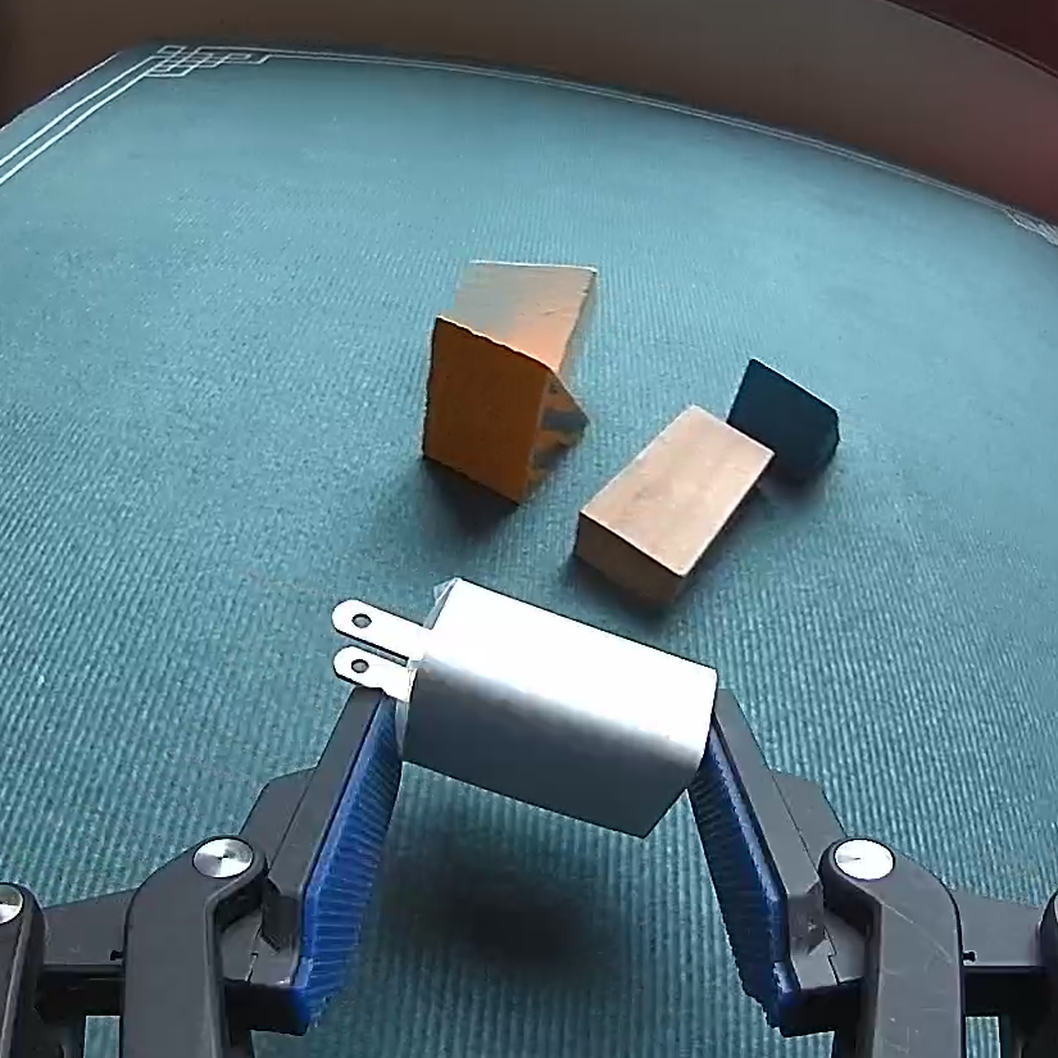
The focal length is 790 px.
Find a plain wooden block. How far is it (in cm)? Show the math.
Pixel: (671, 505)
Endpoints: (622, 469), (717, 537)
Size in the image = √((717 - 622)² + (537 - 469)²) = 117 px
True size ≈ 2.8 cm
Depth = focal length × true size / size in the image = 790 × 2.8 / 117 = 18.9 cm
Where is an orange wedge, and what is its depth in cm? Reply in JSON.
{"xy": [504, 390], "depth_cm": 17.4}
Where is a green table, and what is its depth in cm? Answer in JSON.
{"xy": [22, 530], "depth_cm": 15.7}
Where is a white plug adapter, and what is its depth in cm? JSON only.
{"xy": [557, 723], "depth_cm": 10.5}
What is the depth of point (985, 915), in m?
0.07
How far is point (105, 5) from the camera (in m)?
0.47
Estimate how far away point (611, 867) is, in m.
0.13
